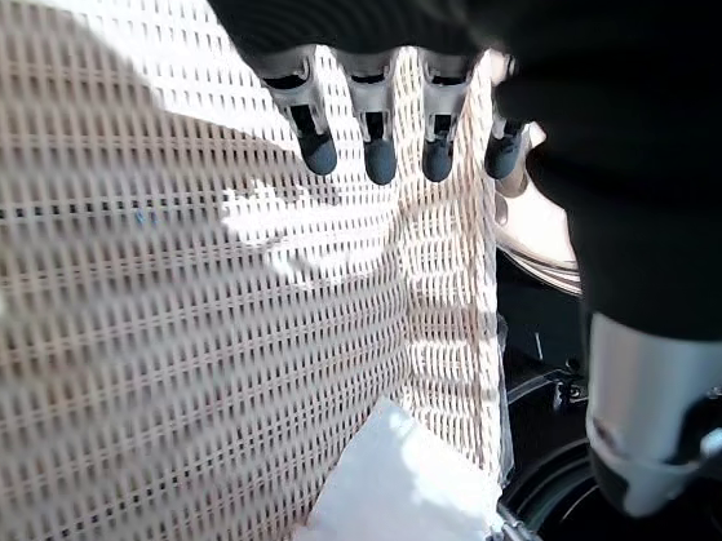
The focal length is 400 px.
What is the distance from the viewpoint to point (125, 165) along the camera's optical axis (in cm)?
18.6

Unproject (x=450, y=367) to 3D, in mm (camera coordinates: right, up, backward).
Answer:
(65, -70, -286)

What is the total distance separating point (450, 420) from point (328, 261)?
0.149 metres

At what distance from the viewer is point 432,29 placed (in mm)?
76

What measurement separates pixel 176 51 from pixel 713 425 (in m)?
0.236

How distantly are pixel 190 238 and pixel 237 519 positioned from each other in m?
0.154

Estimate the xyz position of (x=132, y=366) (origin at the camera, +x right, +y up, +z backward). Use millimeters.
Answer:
(-102, -43, -188)

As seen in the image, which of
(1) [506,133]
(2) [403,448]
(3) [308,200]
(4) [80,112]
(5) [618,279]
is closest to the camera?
(5) [618,279]

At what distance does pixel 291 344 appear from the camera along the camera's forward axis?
0.242 m

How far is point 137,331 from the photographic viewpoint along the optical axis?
0.189m

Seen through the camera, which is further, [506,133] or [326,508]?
[326,508]

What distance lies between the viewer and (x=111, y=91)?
0.181 m

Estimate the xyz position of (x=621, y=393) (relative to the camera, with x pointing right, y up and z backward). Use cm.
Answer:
(4.6, -2.1, -6.7)

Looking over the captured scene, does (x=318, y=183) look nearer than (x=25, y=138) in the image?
No

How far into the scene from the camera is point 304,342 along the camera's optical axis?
0.249 metres

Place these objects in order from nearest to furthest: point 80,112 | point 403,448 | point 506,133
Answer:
point 506,133 < point 80,112 < point 403,448

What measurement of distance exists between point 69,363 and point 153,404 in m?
0.040

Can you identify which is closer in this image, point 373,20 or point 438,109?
point 373,20

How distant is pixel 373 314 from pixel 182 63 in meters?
0.179

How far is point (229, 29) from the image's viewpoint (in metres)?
0.088

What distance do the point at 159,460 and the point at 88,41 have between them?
0.185m

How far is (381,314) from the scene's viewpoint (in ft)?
0.944

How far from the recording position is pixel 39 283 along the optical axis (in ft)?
0.539
